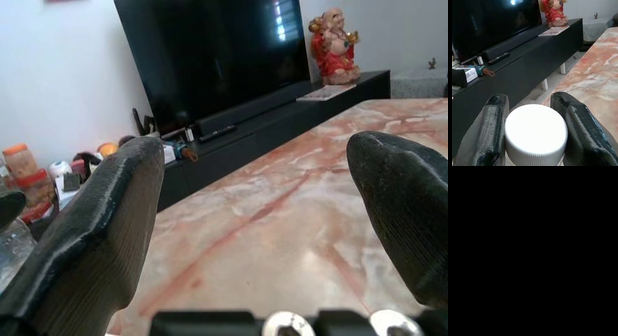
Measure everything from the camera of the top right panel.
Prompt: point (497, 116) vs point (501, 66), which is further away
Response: point (501, 66)

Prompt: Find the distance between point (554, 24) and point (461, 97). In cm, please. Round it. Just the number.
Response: 125

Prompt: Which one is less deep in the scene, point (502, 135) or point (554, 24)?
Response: point (502, 135)

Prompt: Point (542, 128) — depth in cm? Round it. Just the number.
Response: 7

